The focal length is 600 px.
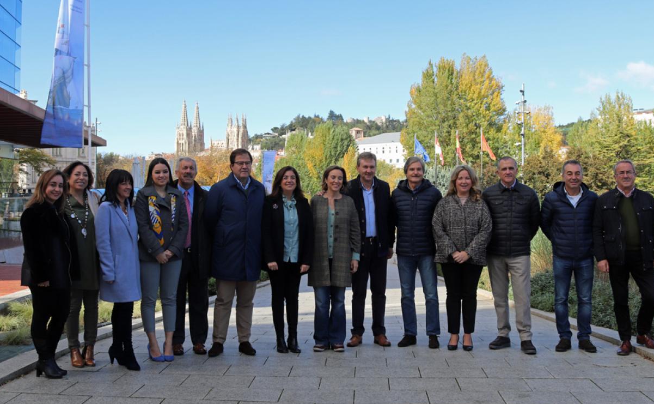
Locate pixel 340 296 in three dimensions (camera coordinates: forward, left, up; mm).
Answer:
(6314, -138, -992)

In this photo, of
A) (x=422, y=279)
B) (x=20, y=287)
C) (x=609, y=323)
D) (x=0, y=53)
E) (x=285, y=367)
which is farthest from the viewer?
(x=0, y=53)

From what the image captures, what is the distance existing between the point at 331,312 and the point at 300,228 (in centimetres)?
100

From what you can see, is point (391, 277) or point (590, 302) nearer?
point (590, 302)

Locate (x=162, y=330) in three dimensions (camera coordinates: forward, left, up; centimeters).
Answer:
(809, 221, -173)

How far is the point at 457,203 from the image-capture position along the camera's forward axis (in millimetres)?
6332

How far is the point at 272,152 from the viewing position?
3143cm

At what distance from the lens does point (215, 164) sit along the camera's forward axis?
58526 millimetres

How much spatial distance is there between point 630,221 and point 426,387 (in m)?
2.89

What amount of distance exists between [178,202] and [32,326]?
167cm

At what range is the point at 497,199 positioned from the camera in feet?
20.9

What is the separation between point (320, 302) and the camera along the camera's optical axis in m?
6.32

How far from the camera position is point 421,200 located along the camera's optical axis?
21.3ft

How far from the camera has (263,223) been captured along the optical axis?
605 cm

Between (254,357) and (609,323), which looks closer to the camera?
(254,357)

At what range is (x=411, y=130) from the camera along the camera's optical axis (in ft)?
161

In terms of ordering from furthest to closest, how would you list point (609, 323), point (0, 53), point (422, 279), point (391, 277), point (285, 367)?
1. point (0, 53)
2. point (391, 277)
3. point (609, 323)
4. point (422, 279)
5. point (285, 367)

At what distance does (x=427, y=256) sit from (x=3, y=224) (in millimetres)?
25232

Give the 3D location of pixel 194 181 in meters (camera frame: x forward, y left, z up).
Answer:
(6.27, 1.39, 0.21)

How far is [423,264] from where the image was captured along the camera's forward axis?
6499mm

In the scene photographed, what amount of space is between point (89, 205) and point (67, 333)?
120cm

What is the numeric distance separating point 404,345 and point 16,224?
82.2 feet

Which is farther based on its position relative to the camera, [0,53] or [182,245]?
[0,53]
